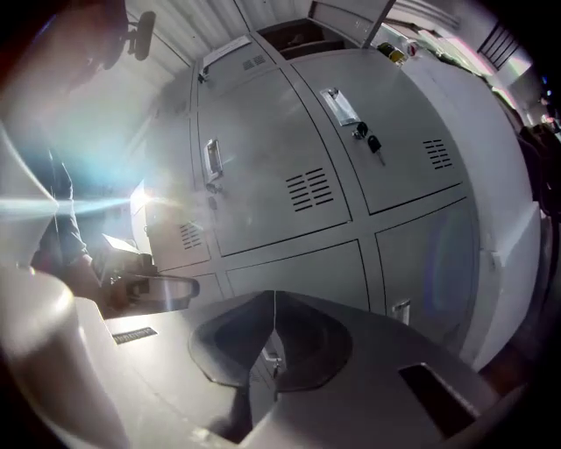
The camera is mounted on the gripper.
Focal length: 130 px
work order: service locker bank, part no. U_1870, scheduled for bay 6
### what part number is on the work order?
part no. U_1870

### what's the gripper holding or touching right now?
it doesn't look like the gripper is holding or touching anything.

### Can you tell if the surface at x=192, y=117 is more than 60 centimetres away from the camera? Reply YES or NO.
NO

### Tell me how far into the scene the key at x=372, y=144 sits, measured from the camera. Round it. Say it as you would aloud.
sixteen centimetres

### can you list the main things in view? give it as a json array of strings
["grey metal lockers", "locker doors", "door handles", "keys", "vent slots", "gripper", "bright light"]

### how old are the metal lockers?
i can't tell how old the lockers are from a photo.

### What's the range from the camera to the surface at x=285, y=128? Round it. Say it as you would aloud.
twenty-one centimetres

